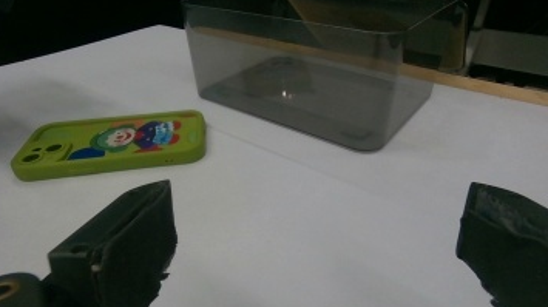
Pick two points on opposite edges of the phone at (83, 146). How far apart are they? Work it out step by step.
True span ≈ 15.2 cm
Edge pixels: (16, 154), (205, 133)
Apparent span = √((205 - 16)² + (154 - 133)²) = 190 px
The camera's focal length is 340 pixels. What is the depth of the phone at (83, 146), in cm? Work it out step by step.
Depth = focal length × true span / apparent span = 340 × 15.2 / 190 = 27.2 cm
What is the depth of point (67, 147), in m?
0.282
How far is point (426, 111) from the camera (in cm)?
34.2
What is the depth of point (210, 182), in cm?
25.9
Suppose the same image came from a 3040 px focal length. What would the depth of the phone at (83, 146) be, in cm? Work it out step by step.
Depth = focal length × true span / apparent span = 3040 × 15.2 / 190 = 243.2 cm
